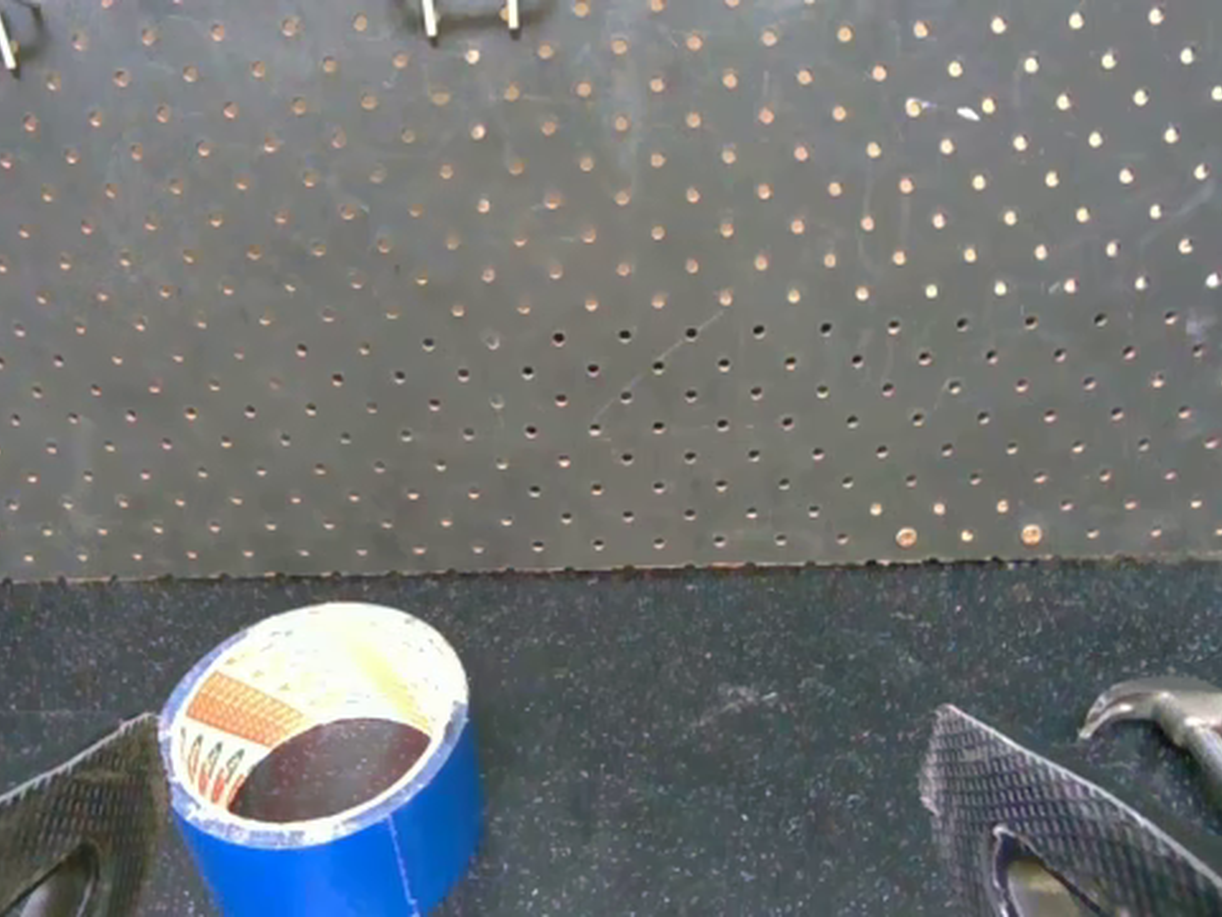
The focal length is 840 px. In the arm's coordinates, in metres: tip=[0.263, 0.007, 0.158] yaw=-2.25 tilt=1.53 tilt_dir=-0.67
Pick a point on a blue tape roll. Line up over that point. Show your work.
Blue tape roll: at (327, 750)
Spot straight below the gripper: below the image
Error right in the image ≈ -0.087 m
Error up in the image ≈ 0.129 m
Image right, in the arm's axes = (cos(yaw), sin(yaw)) = (cos(-2.25), sin(-2.25)) = (-0.628, -0.778)
Image up, in the arm's axes = (-sin(yaw), cos(yaw)) = (0.778, -0.628)
Move = error right * image right + error up * image up = -0.087 * (-0.628, -0.778) + 0.129 * (0.778, -0.628) = (0.155, -0.013) m
Target = tip + move = (0.263, 0.007) + (0.155, -0.013) = (0.418, -0.006) m
Length of the move = sqrt(0.155^2 + (-0.013)^2) = 0.156 m
Lined up before the move (within 0.02 m)? 0.156 >= 0.02, so no
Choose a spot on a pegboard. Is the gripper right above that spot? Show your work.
Pegboard: at (625, 281)
Spot straight below the gripper: below the image
Error right in the image ≈ 0.023 m
Error up in the image ≈ 0.240 m
Image right, in the arm's axes = (cos(yaw), sin(yaw)) = (cos(-2.25), sin(-2.25)) = (-0.628, -0.778)
Image up, in the arm's axes = (-sin(yaw), cos(yaw)) = (0.778, -0.628)
Move = error right * image right + error up * image up = 0.023 * (-0.628, -0.778) + 0.240 * (0.778, -0.628) = (0.172, -0.169) m
Target = tip + move = (0.263, 0.007) + (0.172, -0.169) = (0.435, -0.162) m
Length of the move = sqrt(0.172^2 + (-0.169)^2) = 0.241 m
Lined up (within 0.02 m)? 0.241 >= 0.02, so no
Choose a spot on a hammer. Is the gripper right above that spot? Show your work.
Hammer: at (1197, 722)
Spot straight below the gripper: below the image
Error right in the image ≈ 0.197 m
Error up in the image ≈ 0.119 m
Image right, in the arm's axes = (cos(yaw), sin(yaw)) = (cos(-2.25), sin(-2.25)) = (-0.628, -0.778)
Image up, in the arm's axes = (-sin(yaw), cos(yaw)) = (0.778, -0.628)
Move = error right * image right + error up * image up = 0.197 * (-0.628, -0.778) + 0.119 * (0.778, -0.628) = (-0.031, -0.228) m
Target = tip + move = (0.263, 0.007) + (-0.031, -0.228) = (0.232, -0.221) m
Length of the move = sqrt((-0.031)^2 + (-0.228)^2) = 0.230 m
Lined up (within 0.02 m)? 0.230 >= 0.02, so no
